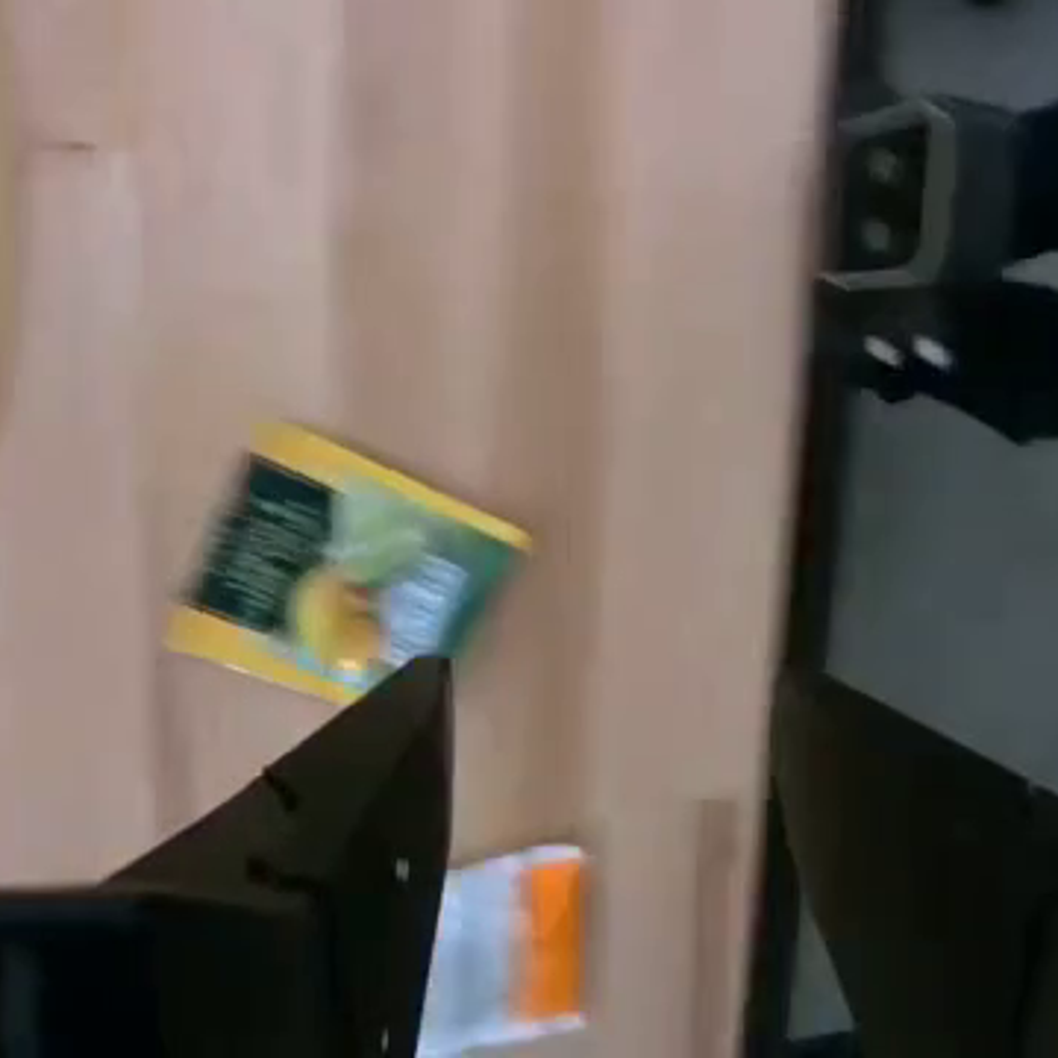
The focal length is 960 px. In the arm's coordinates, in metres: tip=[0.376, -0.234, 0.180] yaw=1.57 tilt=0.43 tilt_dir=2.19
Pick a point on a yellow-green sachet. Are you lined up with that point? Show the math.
Yellow-green sachet: pixel (345, 565)
Where the gripper would land: (371, 553)
Gap right in the picture: about -0.007 m
Gap up in the picture: about -0.003 m
Picture right, in the arm's axes = (cos(yaw), sin(yaw)) = (cos(1.57), sin(1.57)) = (0.001, 1.000)
Picture up, in the arm's axes = (-sin(yaw), cos(yaw)) = (-1.000, 0.001)
Move = gap right * picture right + gap up * picture up = -0.007 * (0.001, 1.000) + (-0.003) * (-1.000, 0.001) = (0.003, -0.007) m
Goal = tip + move = (0.376, -0.234) + (0.003, -0.007) = (0.379, -0.241) m
Distance to move = sqrt(0.003^2 + (-0.007)^2) = 0.008 m
Lined up (within 0.02 m)? 0.008 < 0.02, so yes
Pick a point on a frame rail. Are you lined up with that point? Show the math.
Frame rail: pixel (812, 442)
Where the gripper would land: (371, 553)
Gap right in the picture: about 0.137 m
Gap up in the picture: about 0.029 m
Picture right, in the arm's axes = (cos(yaw), sin(yaw)) = (cos(1.57), sin(1.57)) = (0.001, 1.000)
Picture up, in the arm's axes = (-sin(yaw), cos(yaw)) = (-1.000, 0.001)
Move = gap right * picture right + gap up * picture up = 0.137 * (0.001, 1.000) + 0.029 * (-1.000, 0.001) = (-0.029, 0.137) m
Goal = tip + move = (0.376, -0.234) + (-0.029, 0.137) = (0.347, -0.097) m
Distance to move = sqrt((-0.029)^2 + 0.137^2) = 0.140 m
Lined up (within 0.02 m)? 0.140 >= 0.02, so no
